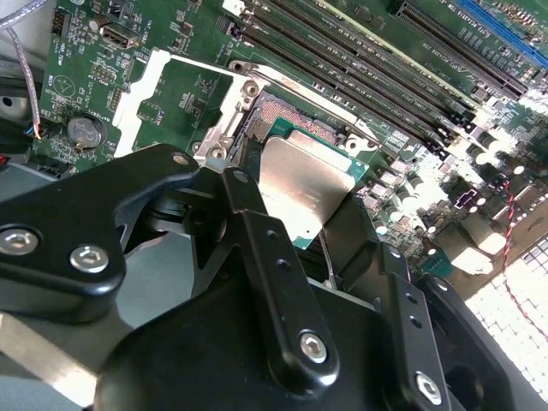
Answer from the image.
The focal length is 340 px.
The depth of the cpu at x=304, y=175 is 145 mm.
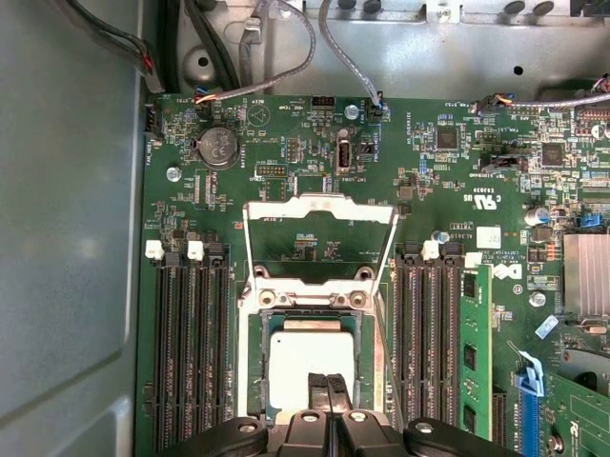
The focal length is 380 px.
The depth of the cpu at x=311, y=354 is 188 mm.
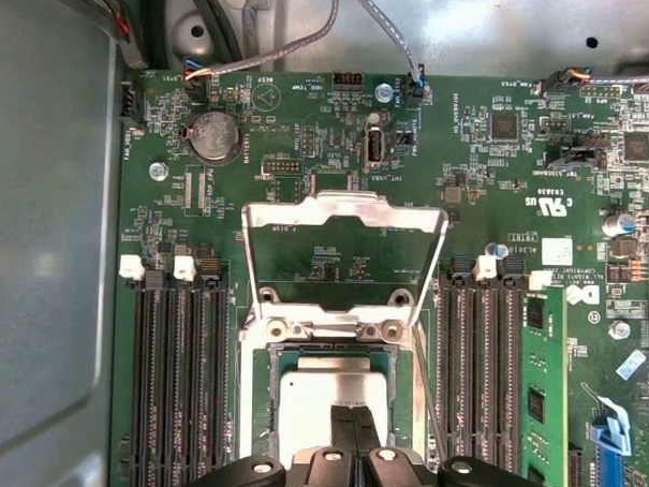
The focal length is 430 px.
The depth of the green circuit board at x=488, y=158 is 180 mm.
